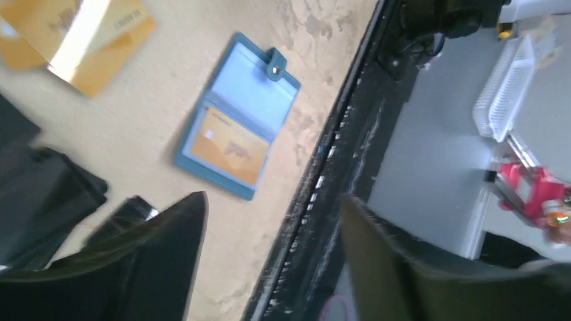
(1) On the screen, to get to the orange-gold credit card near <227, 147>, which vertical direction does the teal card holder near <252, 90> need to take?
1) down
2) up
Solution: 1)
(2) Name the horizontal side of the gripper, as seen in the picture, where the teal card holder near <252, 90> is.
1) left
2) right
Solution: 1)
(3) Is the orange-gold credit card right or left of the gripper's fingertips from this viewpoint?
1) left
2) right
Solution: 1)
